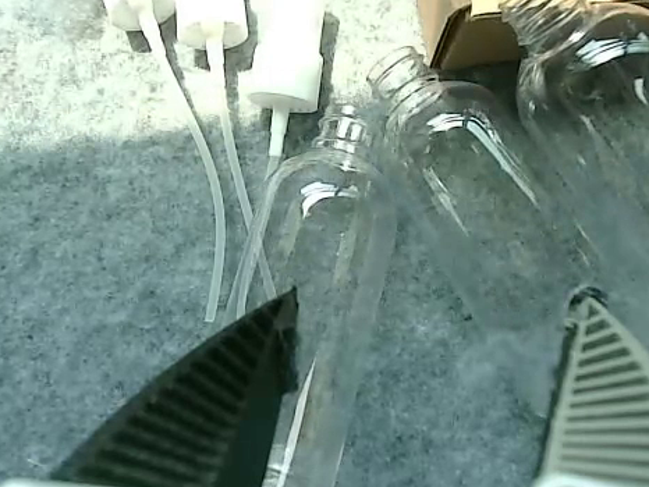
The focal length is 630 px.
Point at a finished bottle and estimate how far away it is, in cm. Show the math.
Position in the image: (510, 248)
Endpoints: (438, 262), (548, 193)
Size in pixels = √((548 - 438)² + (262 - 193)²) = 130 px
Physical size ≈ 3.9 cm
Distance from the camera = focal length × physical size / size in pixels = 630 × 3.9 / 130 = 18.9 cm
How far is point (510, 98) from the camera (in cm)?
20.9
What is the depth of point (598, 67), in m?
0.160
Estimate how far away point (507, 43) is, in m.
0.194
